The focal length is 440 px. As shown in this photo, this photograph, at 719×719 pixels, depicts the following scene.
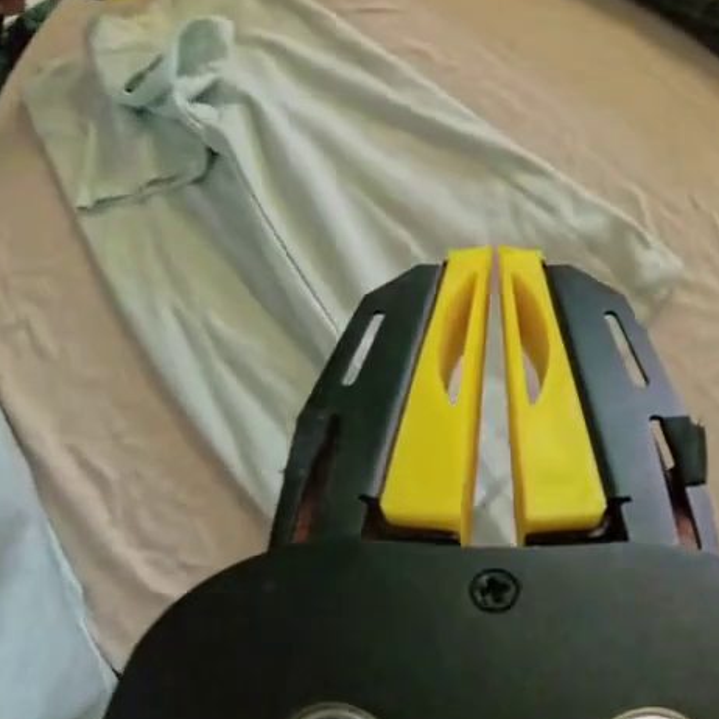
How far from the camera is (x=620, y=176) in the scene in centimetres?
24.3

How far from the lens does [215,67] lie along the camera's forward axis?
304mm

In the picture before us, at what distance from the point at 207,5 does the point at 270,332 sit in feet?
1.124

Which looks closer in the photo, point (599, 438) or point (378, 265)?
point (599, 438)

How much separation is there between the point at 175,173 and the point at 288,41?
0.149 meters

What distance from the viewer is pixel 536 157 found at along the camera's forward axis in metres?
0.248

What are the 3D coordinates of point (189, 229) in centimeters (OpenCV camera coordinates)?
(-11.7, -7.9, 27.8)

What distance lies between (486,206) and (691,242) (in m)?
0.149

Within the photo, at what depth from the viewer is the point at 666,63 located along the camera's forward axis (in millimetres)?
250

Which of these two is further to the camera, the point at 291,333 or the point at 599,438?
the point at 291,333

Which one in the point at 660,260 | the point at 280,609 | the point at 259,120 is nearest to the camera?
the point at 280,609

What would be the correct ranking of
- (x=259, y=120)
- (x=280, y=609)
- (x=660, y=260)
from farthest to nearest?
(x=259, y=120)
(x=660, y=260)
(x=280, y=609)

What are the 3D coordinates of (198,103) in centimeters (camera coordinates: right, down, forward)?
(-13.6, -18.4, 29.4)

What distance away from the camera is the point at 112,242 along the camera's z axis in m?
0.287

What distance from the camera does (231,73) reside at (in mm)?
300

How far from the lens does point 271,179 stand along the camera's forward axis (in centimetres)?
27.6

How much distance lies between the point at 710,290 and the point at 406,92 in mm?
260

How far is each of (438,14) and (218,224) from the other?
0.834 feet

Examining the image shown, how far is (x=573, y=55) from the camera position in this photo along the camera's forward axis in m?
0.264

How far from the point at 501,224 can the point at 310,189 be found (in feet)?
0.412

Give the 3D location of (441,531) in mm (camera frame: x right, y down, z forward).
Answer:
(11, 27, 65)

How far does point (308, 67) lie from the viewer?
29.4 centimetres
